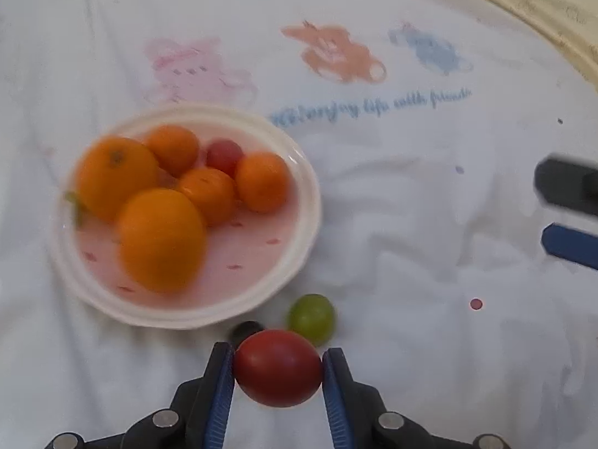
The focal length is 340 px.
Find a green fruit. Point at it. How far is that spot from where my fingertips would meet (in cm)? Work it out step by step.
Where the fingertips would meet: pixel (276, 358), depth ~ 13.1 cm
Green fruit: pixel (312, 319), depth ~ 20.2 cm
Ahead = object depth - fingertip depth = 20.2 - 13.1 = 7.1 cm
Right of the fingertips ~ 2.2 cm
Down from the fingertips ~ -0.5 cm
Total distance = sqrt(ahead**2 + right**2 + down**2) = sqrt(7.1**2 + 2.2**2 + (-0.5)**2) = 7.4 cm
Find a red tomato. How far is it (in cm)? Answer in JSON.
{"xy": [278, 376], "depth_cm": 11.0}
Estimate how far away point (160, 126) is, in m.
0.263
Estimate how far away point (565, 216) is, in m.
0.266
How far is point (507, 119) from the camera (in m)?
0.325
